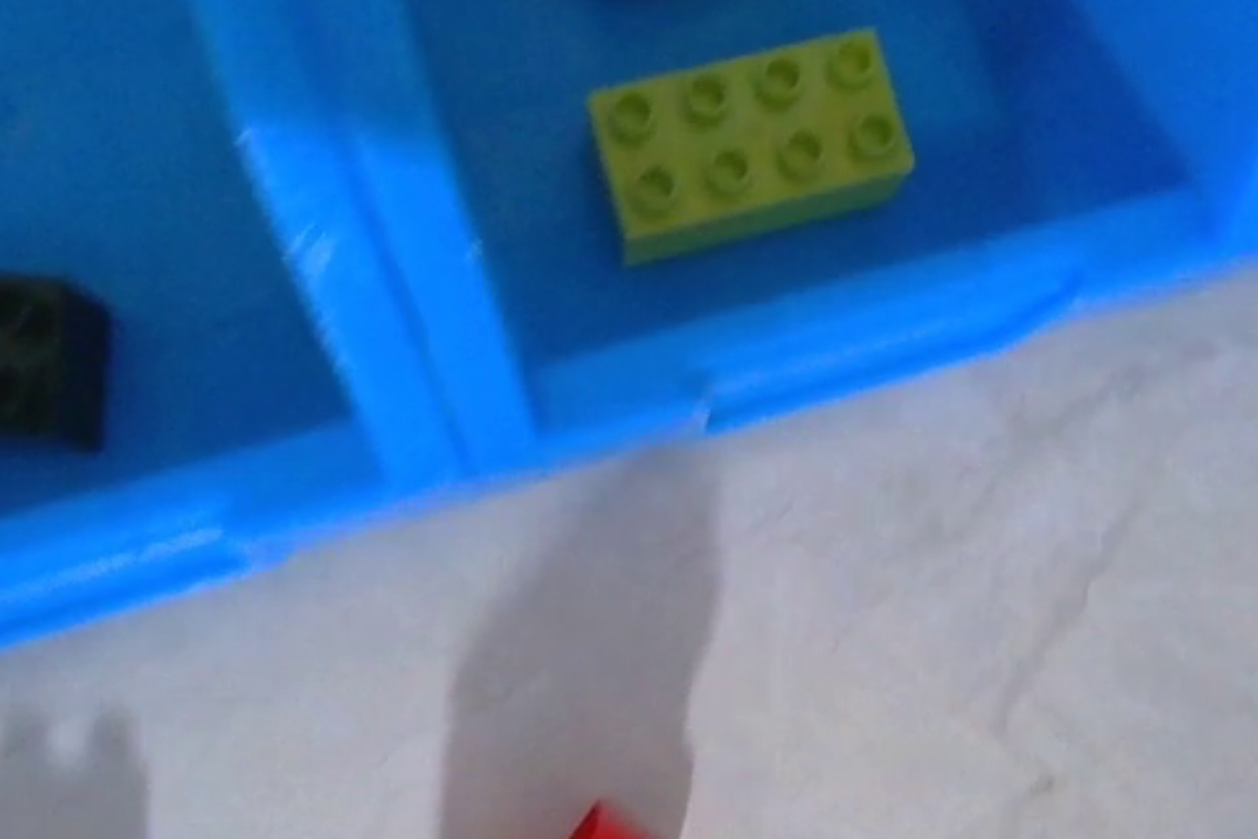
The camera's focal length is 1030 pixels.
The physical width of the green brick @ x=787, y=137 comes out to 35 millimetres.
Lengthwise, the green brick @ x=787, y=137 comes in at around 64 millimetres.
